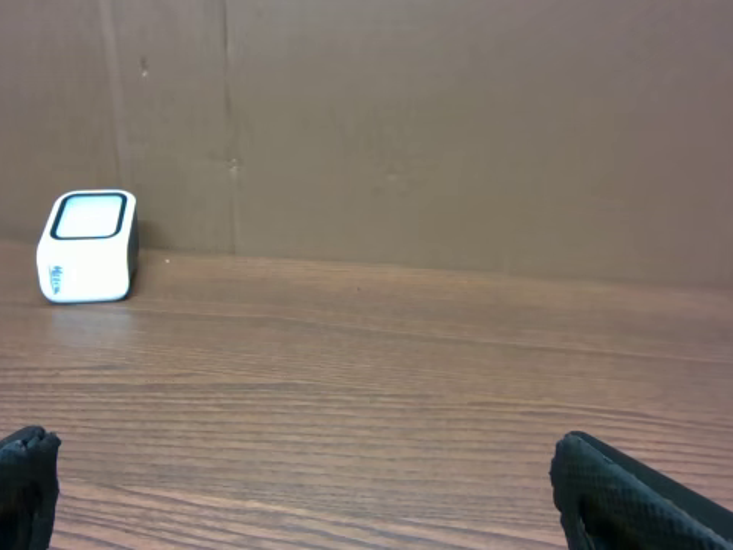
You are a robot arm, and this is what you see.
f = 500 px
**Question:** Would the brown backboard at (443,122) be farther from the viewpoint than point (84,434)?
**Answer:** Yes.

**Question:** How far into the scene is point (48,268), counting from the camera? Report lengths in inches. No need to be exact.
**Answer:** The camera is 18 inches from point (48,268).

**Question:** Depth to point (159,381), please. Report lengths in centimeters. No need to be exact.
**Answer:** 39 centimeters or so.

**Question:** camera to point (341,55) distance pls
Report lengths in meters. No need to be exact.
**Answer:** The depth is 0.54 meters.

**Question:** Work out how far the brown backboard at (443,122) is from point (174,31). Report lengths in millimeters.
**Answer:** The distance is about 316 millimeters.

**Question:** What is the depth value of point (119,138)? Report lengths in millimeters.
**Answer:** Roughly 577 millimeters from the viewpoint.

